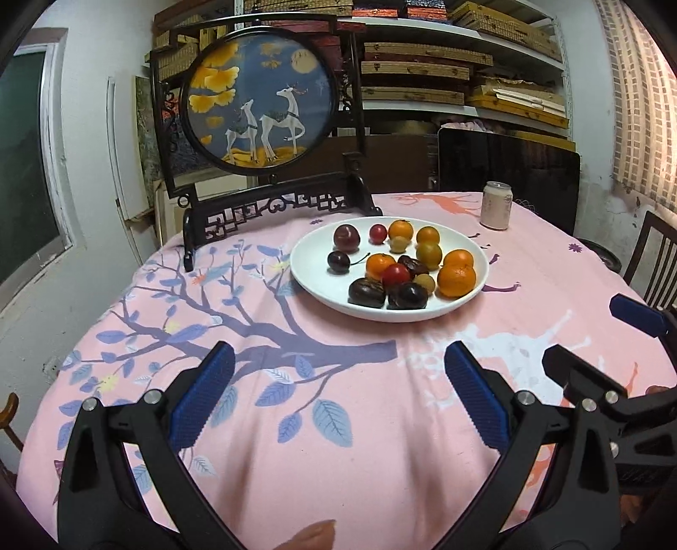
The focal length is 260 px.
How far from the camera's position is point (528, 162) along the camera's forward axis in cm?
99.8

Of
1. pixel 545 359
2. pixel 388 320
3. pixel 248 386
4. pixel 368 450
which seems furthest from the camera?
pixel 388 320

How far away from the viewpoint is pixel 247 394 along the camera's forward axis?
0.193m

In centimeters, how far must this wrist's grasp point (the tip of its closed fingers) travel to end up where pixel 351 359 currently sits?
10.8

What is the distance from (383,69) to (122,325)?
1.301 metres

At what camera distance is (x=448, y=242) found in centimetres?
37.6

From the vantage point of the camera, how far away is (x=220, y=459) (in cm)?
13.9

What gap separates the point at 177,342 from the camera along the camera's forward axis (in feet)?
0.814

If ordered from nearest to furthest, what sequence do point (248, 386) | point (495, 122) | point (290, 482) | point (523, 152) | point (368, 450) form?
point (290, 482), point (368, 450), point (248, 386), point (523, 152), point (495, 122)

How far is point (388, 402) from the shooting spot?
18.3cm

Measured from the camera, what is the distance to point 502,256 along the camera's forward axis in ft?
1.189

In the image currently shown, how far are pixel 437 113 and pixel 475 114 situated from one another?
0.678 ft

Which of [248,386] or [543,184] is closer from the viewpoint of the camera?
[248,386]

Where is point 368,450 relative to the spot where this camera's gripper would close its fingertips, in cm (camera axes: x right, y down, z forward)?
(2.2, 9.3, 1.9)

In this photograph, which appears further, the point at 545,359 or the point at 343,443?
the point at 343,443

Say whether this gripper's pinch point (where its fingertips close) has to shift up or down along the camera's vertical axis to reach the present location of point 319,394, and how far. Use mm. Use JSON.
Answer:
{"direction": "down", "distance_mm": 69}

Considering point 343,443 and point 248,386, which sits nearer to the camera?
point 343,443

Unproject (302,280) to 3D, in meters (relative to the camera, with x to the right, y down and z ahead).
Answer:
(-0.038, 0.013, 0.275)

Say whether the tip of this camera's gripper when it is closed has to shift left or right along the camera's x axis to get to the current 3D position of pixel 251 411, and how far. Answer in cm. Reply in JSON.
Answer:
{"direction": "left", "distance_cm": 7.1}

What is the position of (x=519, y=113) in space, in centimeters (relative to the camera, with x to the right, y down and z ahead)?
(94.5, -80.6, 92.6)

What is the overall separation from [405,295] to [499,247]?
278mm

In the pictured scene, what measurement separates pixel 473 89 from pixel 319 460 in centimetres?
160.6

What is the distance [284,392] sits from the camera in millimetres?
196

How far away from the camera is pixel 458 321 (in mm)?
255

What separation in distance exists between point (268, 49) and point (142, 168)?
1.252 meters

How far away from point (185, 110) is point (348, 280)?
400mm

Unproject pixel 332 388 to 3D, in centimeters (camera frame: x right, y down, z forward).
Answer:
(-0.5, 10.0, 20.1)
